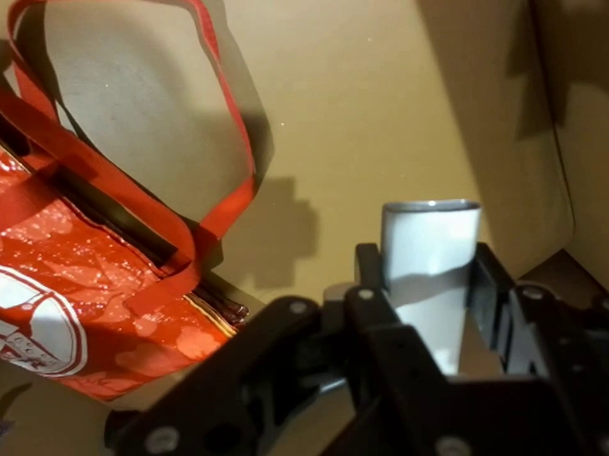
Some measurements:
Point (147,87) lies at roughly 31.2 centimeters from the camera.
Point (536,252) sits 46.9 centimeters from the camera.
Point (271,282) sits 42.0 centimeters from the camera.
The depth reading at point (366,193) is 38.1 centimeters.
